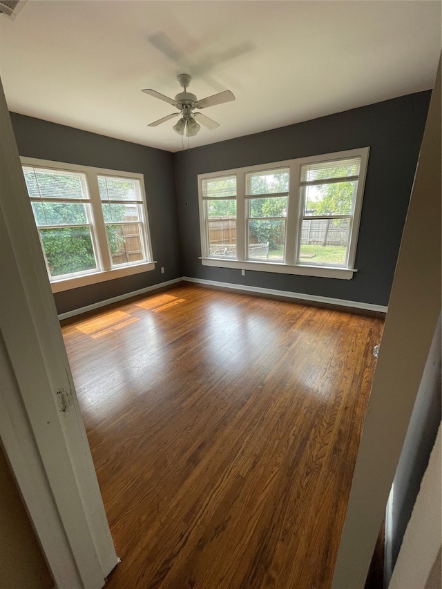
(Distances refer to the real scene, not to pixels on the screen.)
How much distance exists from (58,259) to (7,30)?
252cm

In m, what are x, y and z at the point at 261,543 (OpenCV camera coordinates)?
(0.19, 1.16, 1.09)

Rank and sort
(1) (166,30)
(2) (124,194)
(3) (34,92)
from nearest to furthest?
(1) (166,30) → (3) (34,92) → (2) (124,194)

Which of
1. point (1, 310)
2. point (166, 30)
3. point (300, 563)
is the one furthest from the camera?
point (166, 30)

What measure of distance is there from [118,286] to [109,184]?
1801mm

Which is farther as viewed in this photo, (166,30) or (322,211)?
(322,211)

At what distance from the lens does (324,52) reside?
6.63ft

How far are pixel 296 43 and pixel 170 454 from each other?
325 cm

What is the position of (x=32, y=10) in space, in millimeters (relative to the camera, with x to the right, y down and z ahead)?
(-1238, -1861, 1532)

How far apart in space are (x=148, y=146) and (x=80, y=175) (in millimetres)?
1518

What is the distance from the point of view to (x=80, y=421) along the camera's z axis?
0.81 meters

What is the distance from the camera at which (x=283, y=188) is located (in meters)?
3.92

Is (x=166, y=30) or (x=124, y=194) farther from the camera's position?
(x=124, y=194)

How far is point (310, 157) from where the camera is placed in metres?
3.54

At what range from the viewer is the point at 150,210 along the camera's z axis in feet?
15.6

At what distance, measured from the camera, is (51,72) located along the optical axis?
2135 mm

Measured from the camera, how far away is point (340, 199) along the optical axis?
11.4 ft

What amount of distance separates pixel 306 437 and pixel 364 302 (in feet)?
9.14

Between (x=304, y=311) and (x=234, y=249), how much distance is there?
6.31 ft

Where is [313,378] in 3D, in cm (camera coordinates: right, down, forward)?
(86, 78, 218)

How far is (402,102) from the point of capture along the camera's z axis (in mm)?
2854

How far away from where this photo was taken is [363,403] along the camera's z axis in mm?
1861

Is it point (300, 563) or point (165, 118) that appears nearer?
point (300, 563)
